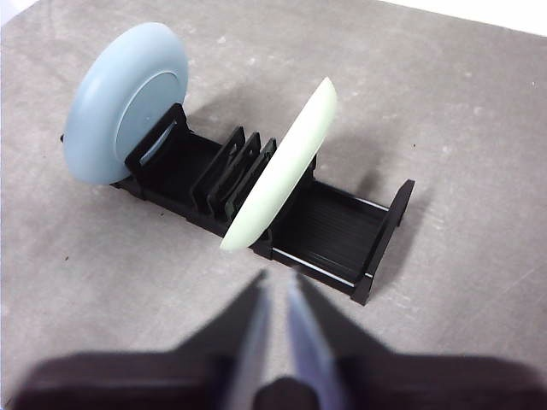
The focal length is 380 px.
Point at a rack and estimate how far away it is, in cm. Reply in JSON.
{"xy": [341, 240], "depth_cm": 44.7}
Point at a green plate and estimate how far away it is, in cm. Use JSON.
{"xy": [286, 163], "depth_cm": 29.3}
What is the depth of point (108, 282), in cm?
45.0
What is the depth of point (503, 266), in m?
0.42
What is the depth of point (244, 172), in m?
0.45
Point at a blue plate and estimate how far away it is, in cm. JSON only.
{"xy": [120, 102], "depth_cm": 36.8}
